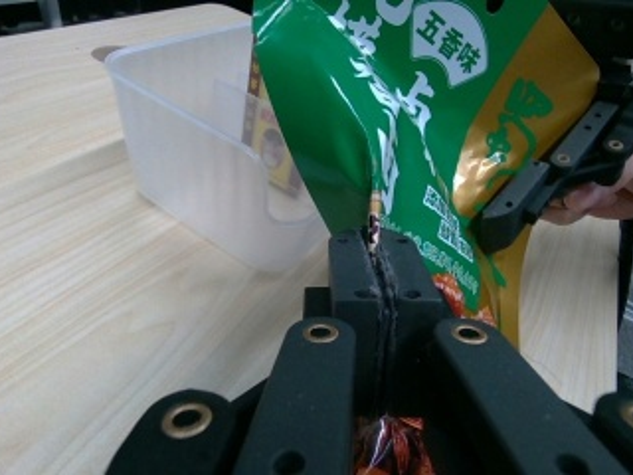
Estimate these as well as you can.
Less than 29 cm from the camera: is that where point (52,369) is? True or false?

true

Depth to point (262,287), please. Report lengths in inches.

I'd say 10.3 in.

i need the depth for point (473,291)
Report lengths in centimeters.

Maybe 16.5 cm.

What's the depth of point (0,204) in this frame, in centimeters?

It's roughly 26.9 cm from the lens.

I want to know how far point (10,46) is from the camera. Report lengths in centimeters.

The depth is 41.7 cm.

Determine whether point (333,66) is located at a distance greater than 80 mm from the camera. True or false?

true

